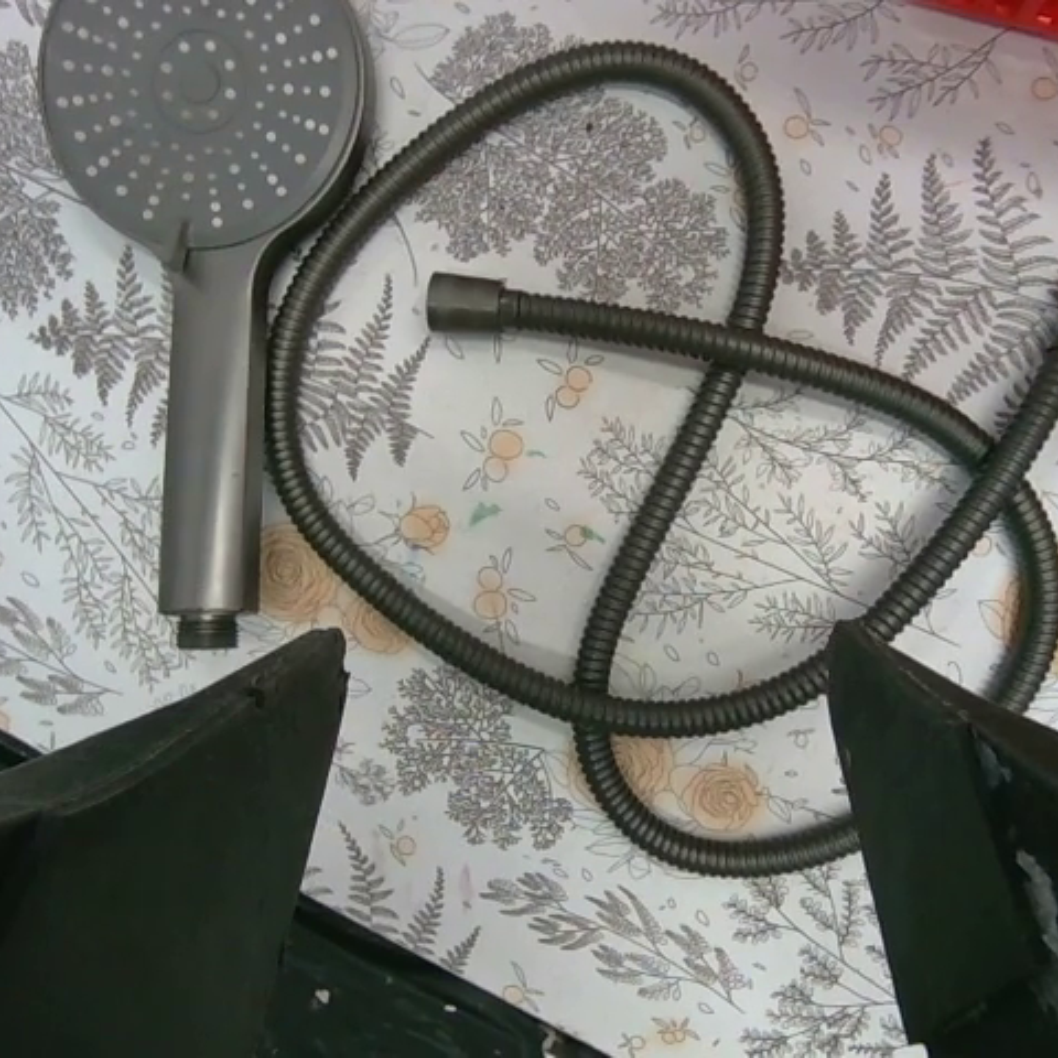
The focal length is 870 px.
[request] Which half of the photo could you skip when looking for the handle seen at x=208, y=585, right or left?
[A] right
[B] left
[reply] A
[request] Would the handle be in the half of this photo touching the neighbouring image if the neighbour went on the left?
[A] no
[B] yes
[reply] B
